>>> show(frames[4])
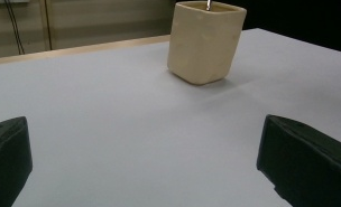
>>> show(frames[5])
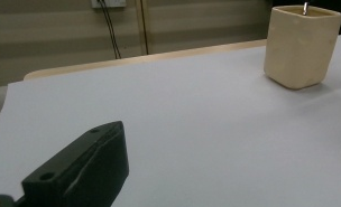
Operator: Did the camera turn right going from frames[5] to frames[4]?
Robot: yes
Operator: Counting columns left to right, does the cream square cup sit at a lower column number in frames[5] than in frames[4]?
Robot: no
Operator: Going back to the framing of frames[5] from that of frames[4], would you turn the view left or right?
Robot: left
